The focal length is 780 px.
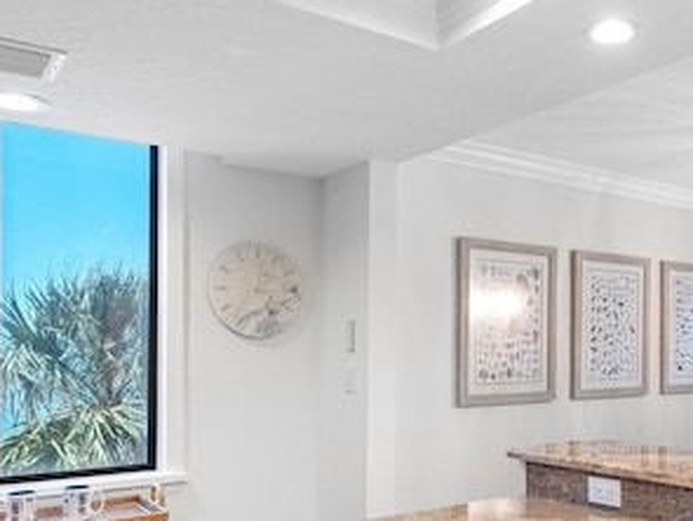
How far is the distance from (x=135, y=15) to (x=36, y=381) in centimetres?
179

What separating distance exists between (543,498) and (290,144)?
170 cm

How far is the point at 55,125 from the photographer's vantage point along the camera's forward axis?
10.4ft

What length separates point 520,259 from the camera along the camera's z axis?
377 centimetres

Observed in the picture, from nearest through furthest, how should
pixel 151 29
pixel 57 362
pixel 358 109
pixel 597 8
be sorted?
pixel 597 8 → pixel 151 29 → pixel 358 109 → pixel 57 362

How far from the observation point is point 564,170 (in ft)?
12.9

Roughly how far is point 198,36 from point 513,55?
32.4 inches

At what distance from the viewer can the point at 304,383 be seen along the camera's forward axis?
373cm

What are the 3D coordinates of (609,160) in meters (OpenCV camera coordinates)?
(1.33, -0.51, 3.84)

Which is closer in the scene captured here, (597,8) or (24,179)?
(597,8)

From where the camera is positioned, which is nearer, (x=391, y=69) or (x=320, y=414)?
(x=391, y=69)

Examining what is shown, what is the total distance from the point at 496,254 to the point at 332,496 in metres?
1.36

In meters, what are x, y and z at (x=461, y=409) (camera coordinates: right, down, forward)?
(0.54, 0.69, 3.54)

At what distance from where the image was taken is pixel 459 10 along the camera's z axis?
206 cm

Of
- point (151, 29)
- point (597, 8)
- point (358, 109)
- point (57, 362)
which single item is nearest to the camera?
point (597, 8)

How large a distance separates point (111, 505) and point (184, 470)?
14.4 inches

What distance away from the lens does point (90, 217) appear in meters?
3.55

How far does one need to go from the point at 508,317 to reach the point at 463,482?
81cm

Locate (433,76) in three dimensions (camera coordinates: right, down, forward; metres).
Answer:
(0.27, -0.54, 2.37)

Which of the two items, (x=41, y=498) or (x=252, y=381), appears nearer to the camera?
(x=41, y=498)

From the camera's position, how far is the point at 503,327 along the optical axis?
3680 mm

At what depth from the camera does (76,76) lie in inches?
102

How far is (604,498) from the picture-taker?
2.15 meters
